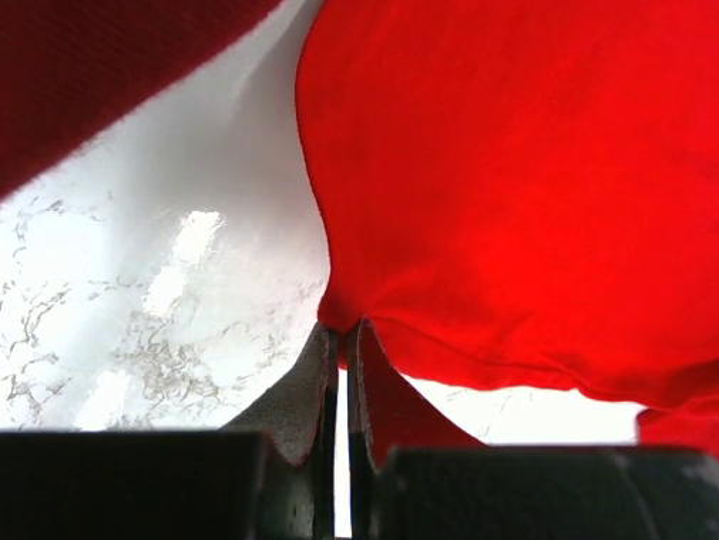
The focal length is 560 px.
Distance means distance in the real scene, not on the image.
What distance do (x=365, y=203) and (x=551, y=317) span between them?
11.3cm

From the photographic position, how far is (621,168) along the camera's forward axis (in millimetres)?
218

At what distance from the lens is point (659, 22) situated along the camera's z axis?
18.5 cm

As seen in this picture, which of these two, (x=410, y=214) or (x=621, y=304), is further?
(x=621, y=304)

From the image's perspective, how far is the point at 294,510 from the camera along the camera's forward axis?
5.1 cm

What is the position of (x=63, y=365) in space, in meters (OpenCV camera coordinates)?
(-0.094, 0.030, 0.175)

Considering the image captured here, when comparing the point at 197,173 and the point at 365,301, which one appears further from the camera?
the point at 365,301

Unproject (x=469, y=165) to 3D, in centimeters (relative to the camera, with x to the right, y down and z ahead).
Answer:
(3.8, -3.6, 19.4)

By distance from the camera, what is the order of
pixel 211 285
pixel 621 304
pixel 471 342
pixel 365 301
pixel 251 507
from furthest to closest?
pixel 621 304 → pixel 471 342 → pixel 365 301 → pixel 211 285 → pixel 251 507

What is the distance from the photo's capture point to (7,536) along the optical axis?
0.03 m

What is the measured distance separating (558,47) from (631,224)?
94 mm

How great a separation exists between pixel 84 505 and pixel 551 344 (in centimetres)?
25.1

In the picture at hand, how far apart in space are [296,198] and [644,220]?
0.509 feet

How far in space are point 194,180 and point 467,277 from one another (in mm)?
112

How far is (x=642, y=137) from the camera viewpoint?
213 millimetres

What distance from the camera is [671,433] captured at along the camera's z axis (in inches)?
13.53

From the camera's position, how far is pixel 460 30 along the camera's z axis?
16.4cm

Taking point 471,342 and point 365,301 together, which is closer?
point 365,301

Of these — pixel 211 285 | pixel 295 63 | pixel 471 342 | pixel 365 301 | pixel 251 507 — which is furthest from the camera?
pixel 471 342

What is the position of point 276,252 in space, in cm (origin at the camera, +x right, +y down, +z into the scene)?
(-2.7, -0.6, 18.3)

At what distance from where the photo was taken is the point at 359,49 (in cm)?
15.7

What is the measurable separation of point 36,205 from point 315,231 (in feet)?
0.27

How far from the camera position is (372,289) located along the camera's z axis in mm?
201
